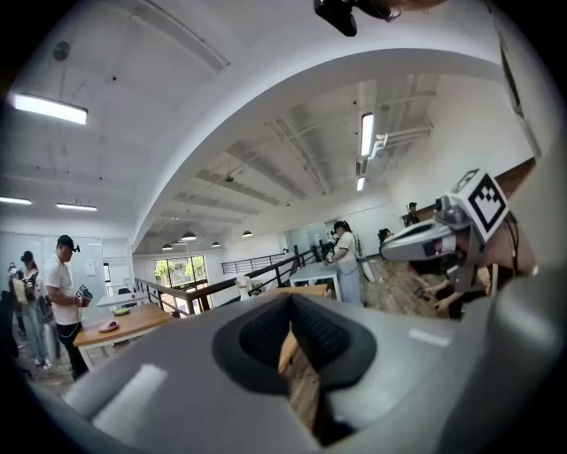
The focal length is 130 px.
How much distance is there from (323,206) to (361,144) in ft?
13.375

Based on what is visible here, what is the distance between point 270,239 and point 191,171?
5953 millimetres

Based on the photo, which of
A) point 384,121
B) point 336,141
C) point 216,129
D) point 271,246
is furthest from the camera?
point 271,246

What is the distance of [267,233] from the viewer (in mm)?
7073

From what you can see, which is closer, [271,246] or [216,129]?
[216,129]

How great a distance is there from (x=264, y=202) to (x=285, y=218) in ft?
4.474

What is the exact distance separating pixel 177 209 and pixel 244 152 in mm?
3871

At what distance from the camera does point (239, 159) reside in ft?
9.586

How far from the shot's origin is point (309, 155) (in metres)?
3.243

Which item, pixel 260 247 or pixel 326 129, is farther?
pixel 260 247

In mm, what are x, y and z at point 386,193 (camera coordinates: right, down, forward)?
(4459, -1455, 5061)

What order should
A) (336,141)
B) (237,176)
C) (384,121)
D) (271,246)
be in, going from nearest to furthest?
(384,121), (336,141), (237,176), (271,246)

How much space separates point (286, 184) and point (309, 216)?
2.110m

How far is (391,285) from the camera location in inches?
86.20

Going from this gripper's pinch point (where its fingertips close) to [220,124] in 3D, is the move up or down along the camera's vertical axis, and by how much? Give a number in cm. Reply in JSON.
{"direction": "up", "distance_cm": 76.1}

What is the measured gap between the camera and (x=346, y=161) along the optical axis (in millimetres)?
3851

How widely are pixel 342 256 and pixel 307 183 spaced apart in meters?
4.081

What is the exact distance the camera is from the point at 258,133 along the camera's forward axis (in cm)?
244.9

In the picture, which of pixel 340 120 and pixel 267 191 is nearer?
pixel 340 120

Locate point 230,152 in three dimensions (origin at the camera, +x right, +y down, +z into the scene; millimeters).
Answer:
(-1252, -1648, 2649)

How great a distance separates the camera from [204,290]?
1089 mm

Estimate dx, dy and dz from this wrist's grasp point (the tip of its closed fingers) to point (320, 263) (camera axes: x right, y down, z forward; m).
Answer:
(0.748, 0.791, 2.784)

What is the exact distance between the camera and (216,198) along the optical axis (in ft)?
16.694

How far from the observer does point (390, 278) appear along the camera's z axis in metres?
2.526

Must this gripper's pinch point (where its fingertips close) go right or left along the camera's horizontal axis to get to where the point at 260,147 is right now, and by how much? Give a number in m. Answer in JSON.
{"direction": "left", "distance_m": 0.645}

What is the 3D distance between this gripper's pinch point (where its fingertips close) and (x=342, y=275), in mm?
2116

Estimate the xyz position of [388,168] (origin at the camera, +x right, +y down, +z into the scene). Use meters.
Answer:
(3.697, -2.089, 3.943)
